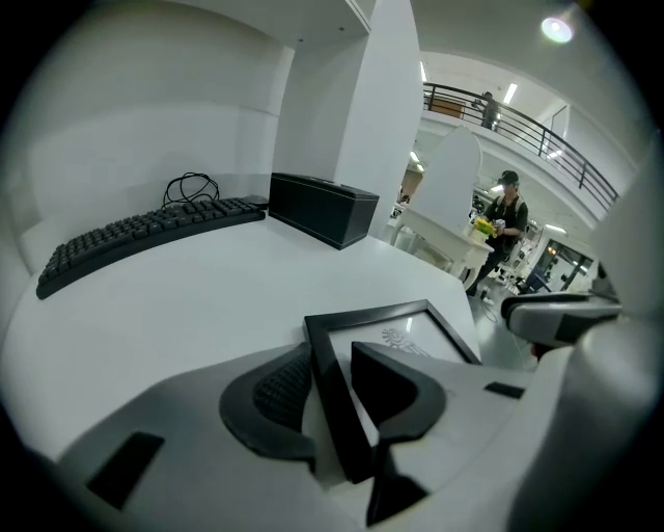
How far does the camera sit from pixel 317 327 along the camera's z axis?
0.383 ft

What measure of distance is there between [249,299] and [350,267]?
0.142 m

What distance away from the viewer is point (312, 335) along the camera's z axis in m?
0.111

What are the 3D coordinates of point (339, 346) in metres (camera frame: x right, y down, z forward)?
(0.007, 0.061, 0.111)

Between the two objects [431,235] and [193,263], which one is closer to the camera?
[193,263]

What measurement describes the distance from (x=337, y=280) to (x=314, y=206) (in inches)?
5.63

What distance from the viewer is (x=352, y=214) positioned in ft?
0.780

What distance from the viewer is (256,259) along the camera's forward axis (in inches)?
7.75

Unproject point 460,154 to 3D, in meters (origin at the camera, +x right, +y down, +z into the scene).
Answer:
(1.051, -0.908, 0.901)

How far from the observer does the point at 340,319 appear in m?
0.129

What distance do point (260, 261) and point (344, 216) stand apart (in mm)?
141

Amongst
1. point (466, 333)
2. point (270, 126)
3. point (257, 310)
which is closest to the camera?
point (257, 310)

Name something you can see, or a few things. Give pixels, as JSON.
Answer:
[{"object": "person", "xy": [503, 223]}]

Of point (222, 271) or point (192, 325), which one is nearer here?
point (192, 325)

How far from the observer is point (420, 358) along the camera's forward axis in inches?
2.64

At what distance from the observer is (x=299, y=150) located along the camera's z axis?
36.7 centimetres

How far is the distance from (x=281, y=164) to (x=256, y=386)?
20.65 inches

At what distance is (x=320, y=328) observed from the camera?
11.6 centimetres
